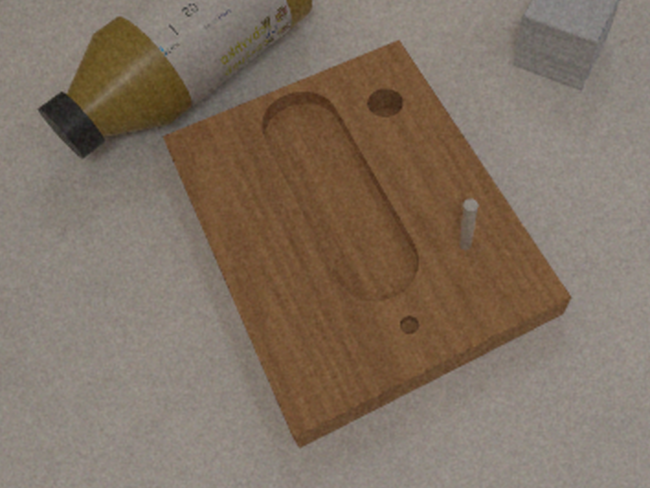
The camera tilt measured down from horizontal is 63°.
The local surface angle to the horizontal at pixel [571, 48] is 90°.
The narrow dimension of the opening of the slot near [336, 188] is 4 centimeters.
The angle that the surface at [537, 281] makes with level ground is 0°.
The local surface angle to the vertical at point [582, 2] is 90°.
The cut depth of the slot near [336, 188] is 1 centimeter.
